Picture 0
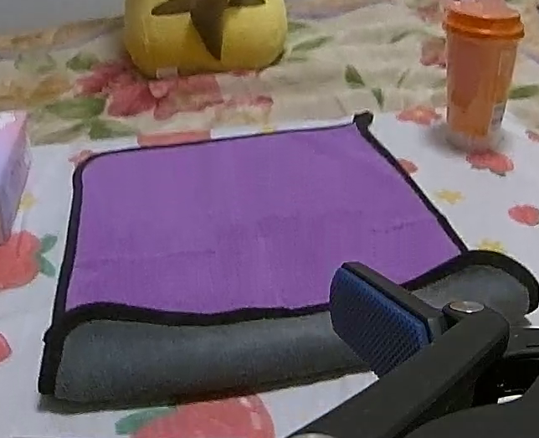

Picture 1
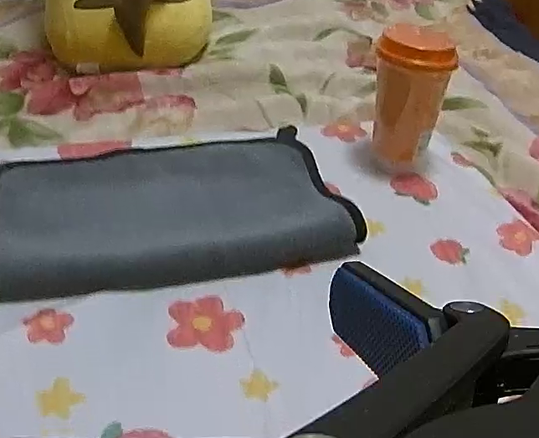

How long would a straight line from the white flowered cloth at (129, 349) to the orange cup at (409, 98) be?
34.7 cm

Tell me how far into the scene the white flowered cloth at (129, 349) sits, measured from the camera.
41.2 cm

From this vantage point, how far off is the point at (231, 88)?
80.4 cm

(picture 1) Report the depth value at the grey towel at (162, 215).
51.7 cm

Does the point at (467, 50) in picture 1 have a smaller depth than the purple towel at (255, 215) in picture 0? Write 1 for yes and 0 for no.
0

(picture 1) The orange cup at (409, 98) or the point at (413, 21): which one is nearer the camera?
The orange cup at (409, 98)

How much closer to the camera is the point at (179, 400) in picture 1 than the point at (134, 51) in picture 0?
47.1 cm

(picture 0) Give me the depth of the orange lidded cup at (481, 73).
56.5 cm

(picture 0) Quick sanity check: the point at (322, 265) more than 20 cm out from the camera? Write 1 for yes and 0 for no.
1

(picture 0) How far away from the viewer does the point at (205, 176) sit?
56.5 cm

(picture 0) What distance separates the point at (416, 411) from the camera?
7.7 cm

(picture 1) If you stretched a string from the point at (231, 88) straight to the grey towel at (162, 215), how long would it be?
33.4 cm

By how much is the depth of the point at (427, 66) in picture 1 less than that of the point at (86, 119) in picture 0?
18.7 cm

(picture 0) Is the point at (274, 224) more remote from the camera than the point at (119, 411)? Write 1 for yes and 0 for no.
1

